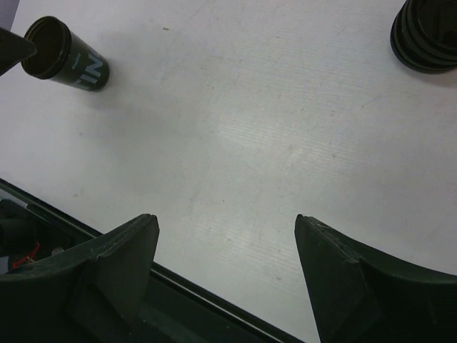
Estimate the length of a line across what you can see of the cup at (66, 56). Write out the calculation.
Real size ≈ 7.2 cm
Edges: (60, 82), (72, 33)
Size in the image = √((72 - 60)² + (82 - 33)²) = 50 px
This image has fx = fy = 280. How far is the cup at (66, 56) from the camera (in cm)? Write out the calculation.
Distance = focal length × real size / size in the image = 280 × 7.2 / 50 = 40.3 cm
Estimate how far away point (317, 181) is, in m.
0.344
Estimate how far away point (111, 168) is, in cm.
45.9
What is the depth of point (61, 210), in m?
0.491
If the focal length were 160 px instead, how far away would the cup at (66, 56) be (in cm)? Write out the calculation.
Distance = focal length × real size / size in the image = 160 × 7.2 / 50 = 23.0 cm
